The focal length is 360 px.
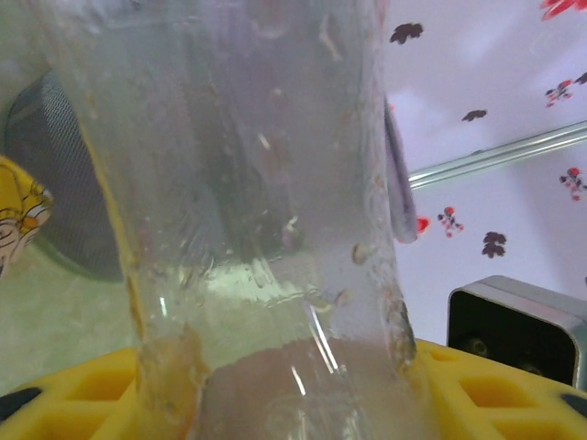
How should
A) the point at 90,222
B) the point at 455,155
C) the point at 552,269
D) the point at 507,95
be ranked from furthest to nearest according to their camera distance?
the point at 455,155 → the point at 552,269 → the point at 507,95 → the point at 90,222

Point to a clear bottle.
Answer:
(257, 229)

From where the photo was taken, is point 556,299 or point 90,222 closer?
point 556,299

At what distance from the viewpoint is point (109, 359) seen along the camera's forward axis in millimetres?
75

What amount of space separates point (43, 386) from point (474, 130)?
2.580 feet

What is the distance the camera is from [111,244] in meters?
0.279

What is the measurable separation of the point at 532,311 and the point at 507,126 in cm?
72.6

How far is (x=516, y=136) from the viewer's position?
0.747 m

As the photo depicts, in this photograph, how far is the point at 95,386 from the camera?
2.72 inches

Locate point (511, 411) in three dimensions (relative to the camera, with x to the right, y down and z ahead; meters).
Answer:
(0.036, 0.031, 0.058)

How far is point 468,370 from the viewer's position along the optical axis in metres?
0.071

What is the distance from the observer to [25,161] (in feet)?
0.866

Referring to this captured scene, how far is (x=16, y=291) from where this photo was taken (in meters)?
0.271

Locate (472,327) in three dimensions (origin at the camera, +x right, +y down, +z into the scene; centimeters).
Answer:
(6.6, 4.0, 13.1)

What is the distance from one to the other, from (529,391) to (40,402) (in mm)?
84

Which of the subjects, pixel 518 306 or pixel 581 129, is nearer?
pixel 518 306

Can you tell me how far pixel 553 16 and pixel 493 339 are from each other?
0.543 metres

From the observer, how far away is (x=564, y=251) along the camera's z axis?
2.282 feet
